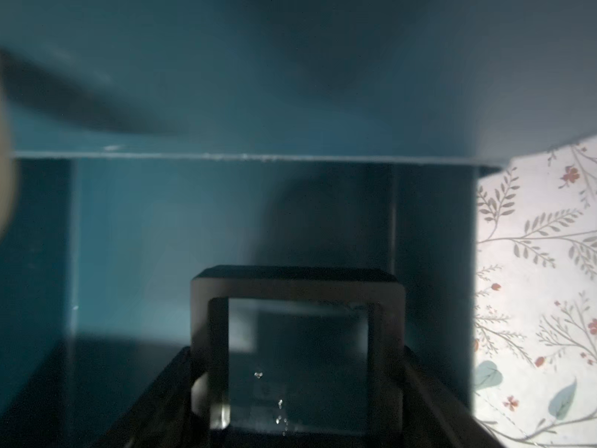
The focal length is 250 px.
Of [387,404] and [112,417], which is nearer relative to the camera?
[387,404]

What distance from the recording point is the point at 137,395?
0.14 m

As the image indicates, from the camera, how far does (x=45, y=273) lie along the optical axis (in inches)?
4.79

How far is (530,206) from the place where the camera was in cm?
21.0

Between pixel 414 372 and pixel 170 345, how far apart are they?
0.396 ft

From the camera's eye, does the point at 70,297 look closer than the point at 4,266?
No

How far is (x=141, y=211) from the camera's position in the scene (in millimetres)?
134

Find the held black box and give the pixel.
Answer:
(297, 281)

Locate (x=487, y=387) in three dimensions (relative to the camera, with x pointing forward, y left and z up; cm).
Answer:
(20.4, -15.0, -12.1)

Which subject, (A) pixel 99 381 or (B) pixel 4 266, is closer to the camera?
(B) pixel 4 266

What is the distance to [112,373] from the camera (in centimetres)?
13.5

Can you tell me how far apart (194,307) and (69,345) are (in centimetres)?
11.5

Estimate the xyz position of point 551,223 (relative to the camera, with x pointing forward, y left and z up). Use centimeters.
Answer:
(20.9, -20.7, 0.1)

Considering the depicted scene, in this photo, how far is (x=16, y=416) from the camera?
112 millimetres

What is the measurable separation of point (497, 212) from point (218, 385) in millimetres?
237

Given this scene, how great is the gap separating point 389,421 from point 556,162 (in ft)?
0.82

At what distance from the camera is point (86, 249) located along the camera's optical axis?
135 mm

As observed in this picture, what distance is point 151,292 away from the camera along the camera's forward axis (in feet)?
0.44
